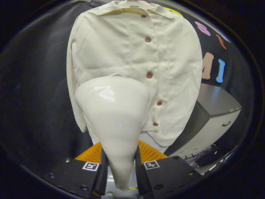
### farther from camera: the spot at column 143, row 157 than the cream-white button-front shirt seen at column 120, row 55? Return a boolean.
False

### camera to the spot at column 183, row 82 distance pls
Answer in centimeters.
20.3 centimeters.

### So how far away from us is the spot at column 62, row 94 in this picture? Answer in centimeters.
31.1 centimeters.

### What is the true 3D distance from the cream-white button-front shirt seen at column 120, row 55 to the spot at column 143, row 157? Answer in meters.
0.219 meters.

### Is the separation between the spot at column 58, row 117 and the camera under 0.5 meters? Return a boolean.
True

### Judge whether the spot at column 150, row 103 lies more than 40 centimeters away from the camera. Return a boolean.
False

